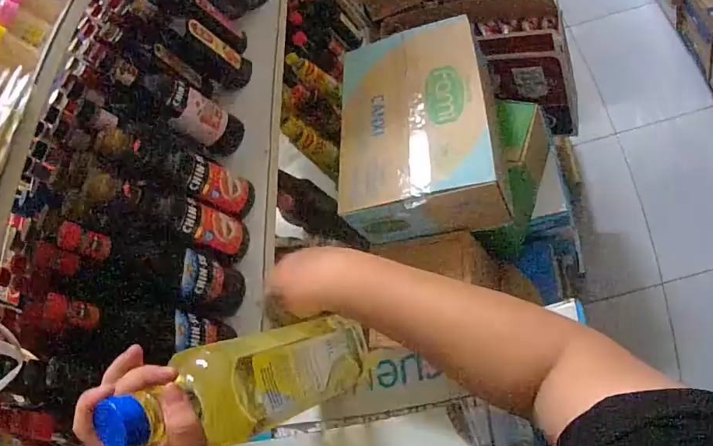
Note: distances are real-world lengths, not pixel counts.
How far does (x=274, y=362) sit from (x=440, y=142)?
18.66 inches

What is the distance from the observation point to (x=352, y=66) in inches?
33.68

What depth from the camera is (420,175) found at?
696mm

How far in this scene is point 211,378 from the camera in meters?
0.296

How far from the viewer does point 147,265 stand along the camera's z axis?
0.570 meters

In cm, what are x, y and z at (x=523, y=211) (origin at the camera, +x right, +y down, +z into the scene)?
(29.1, -2.2, 80.1)

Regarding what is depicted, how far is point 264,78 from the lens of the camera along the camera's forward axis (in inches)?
33.50

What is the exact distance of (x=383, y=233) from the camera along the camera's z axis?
757 millimetres

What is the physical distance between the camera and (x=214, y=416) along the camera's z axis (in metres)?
0.290

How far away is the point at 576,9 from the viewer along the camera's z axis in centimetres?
159.5

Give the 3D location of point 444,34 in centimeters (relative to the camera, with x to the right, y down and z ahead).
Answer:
(15.7, -33.2, 78.9)

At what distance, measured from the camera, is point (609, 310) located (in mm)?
1329

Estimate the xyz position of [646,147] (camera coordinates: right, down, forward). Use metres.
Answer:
(0.939, -0.252, 1.331)

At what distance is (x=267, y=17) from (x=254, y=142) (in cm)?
32.3
